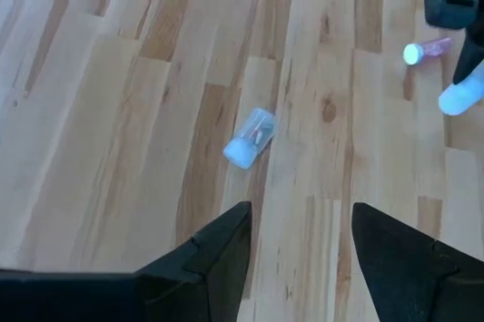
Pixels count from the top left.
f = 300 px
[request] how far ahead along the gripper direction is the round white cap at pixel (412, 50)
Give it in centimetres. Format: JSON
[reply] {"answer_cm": 32.1}
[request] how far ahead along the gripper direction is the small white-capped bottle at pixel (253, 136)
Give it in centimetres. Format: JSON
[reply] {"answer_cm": 20.6}
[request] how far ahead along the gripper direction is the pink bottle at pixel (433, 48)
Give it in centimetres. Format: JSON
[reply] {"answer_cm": 33.3}
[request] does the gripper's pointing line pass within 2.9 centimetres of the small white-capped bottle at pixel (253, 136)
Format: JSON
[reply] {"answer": false}
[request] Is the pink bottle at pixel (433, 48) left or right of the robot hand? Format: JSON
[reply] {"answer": "right"}
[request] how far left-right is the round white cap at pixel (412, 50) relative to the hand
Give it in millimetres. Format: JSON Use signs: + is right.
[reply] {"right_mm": 164}
